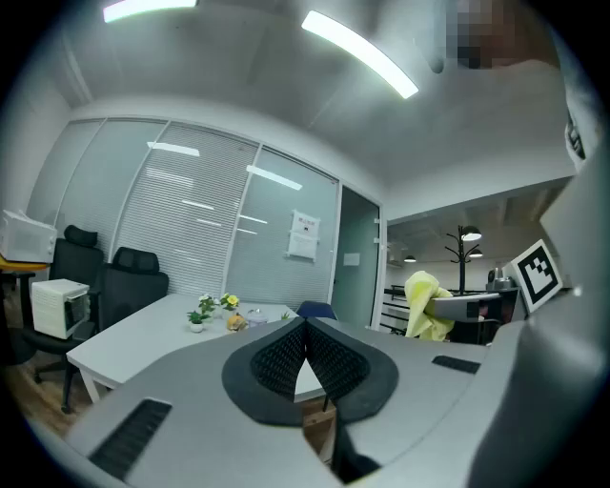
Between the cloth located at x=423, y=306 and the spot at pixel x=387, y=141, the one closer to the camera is the cloth located at x=423, y=306.
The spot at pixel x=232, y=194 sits 124 centimeters from the camera.
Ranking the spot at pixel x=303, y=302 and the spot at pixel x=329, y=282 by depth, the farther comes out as the spot at pixel x=329, y=282.
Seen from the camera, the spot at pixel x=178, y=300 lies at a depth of 78 centimeters.
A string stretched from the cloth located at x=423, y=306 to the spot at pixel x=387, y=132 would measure 272 centimeters.
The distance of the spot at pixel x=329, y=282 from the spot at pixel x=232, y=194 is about 141 centimeters.
